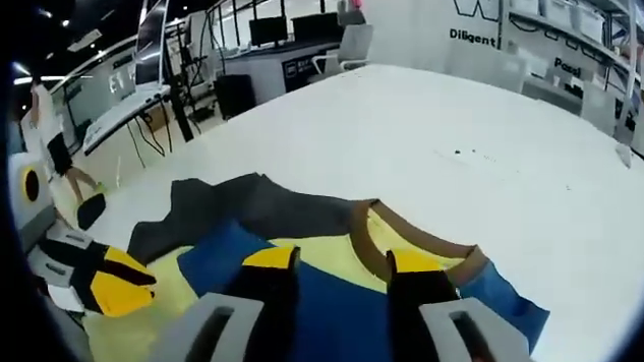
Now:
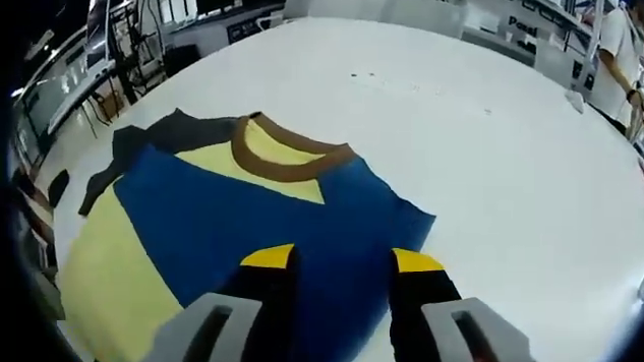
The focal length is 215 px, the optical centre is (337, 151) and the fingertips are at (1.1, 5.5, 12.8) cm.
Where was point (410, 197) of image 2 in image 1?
[526, 295]
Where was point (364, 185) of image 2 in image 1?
[496, 291]
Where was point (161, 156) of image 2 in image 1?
[250, 239]
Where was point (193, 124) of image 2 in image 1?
[287, 199]
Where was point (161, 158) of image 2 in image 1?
[253, 243]
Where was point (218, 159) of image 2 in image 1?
[336, 256]
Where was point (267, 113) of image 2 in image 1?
[385, 201]
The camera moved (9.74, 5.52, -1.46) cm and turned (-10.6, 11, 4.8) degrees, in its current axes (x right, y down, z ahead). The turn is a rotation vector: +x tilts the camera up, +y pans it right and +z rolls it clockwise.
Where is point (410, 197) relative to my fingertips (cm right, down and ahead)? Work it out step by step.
Match in image 1: (526, 295)
Lens distortion: too large to triangulate
Estimated depth ≈ 17.1 cm
Right of the camera ≈ 6.2 cm
Down from the camera ≈ 3.9 cm
From the fingertips = (right, down, depth) − fingertips = (6.2, 3.9, 17.1) − (1.1, 5.5, 12.8) = (5.1, -1.6, 4.3) cm
Would the fingertips close on that exact spot? no
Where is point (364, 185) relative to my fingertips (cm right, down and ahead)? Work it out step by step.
Match in image 1: (496, 291)
Lens distortion: too large to triangulate
Estimated depth ≈ 17.7 cm
Right of the camera = (x − centre x) × depth ÷ focal length = (364 − 337) × 17.7 ÷ 215 = 2.2 cm
Down from the camera = (y − centre y) × depth ÷ focal length = (185 − 151) × 17.7 ÷ 215 = 2.8 cm
From the fingertips = (right, down, depth) − fingertips = (2.2, 2.8, 17.7) − (1.1, 5.5, 12.8) = (1.1, -2.7, 4.9) cm
Would the fingertips close on that exact spot? no
